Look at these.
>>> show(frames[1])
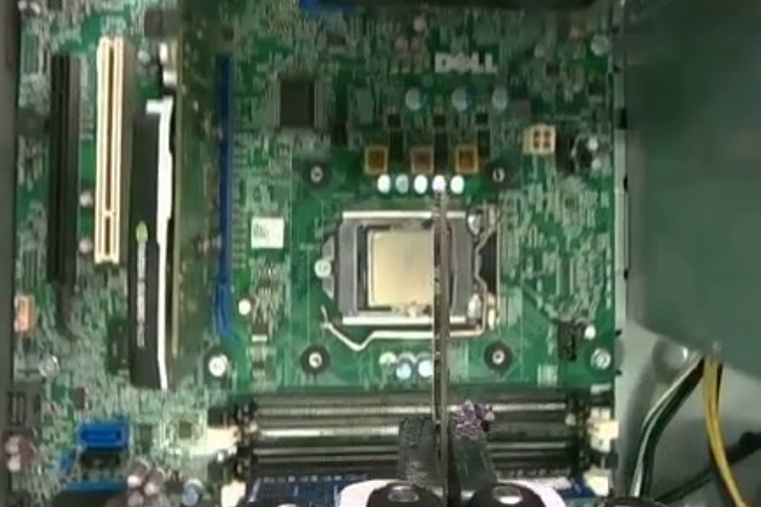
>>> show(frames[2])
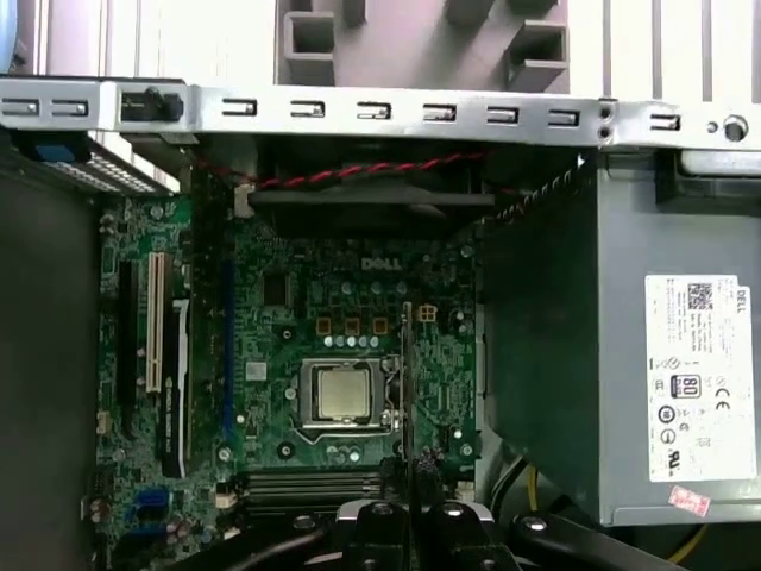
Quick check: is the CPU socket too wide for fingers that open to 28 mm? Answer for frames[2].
yes
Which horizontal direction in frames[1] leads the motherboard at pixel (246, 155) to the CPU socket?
right
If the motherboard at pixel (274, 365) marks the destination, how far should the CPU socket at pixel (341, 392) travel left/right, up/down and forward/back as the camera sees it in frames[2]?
left by 44 mm, up by 16 mm, forward by 4 mm
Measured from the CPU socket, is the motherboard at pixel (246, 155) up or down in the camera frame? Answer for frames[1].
up
